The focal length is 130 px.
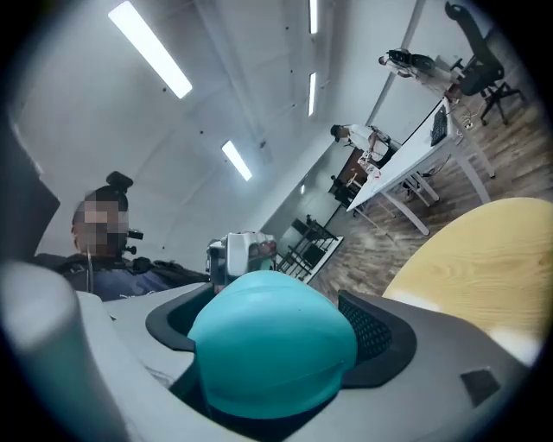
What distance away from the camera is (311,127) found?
5.220 metres

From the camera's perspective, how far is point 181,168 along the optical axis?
9.200 feet

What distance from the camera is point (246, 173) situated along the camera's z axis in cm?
335.7

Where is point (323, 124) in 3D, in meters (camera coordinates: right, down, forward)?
(2.281, -4.526, 5.132)

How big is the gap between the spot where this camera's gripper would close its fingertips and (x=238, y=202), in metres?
5.510

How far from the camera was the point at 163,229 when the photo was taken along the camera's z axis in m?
3.441

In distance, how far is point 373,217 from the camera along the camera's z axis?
306.5 cm

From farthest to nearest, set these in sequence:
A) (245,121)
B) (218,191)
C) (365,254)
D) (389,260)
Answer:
(218,191) → (245,121) → (365,254) → (389,260)

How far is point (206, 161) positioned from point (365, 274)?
4.533 m

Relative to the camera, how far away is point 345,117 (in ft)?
13.948

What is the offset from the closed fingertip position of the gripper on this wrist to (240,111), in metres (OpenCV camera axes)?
(-0.891, -2.923, 2.686)

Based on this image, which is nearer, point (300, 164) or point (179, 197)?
point (179, 197)

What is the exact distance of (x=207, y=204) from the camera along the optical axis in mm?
4350

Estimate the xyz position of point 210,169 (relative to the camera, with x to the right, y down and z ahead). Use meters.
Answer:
(-1.913, -1.529, 3.519)

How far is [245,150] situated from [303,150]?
2.685 meters

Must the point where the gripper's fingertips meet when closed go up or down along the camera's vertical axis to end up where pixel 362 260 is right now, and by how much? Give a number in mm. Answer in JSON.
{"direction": "down", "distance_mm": 744}

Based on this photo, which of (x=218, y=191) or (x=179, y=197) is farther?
(x=218, y=191)

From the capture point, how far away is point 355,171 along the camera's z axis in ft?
19.231

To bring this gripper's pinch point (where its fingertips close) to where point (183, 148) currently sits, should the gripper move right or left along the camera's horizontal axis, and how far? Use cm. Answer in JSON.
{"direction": "left", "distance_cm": 214.8}

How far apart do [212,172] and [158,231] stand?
256.5cm

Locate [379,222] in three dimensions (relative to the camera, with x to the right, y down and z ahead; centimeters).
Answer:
(246.1, 2.9, 260.2)

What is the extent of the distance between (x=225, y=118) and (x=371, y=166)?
337.9cm

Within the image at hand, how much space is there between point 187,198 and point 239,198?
2107mm

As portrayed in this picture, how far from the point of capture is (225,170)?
12.946 ft

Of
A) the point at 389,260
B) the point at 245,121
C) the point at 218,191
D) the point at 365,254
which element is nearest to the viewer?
the point at 389,260

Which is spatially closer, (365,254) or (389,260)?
(389,260)

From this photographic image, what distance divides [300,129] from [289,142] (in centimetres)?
77.6
